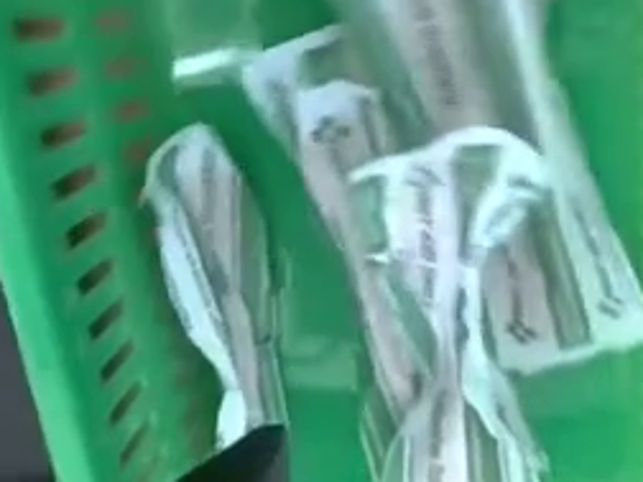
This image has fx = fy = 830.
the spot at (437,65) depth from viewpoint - 0.135 metres
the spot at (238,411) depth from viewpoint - 0.147 metres
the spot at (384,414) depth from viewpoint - 0.152 metres
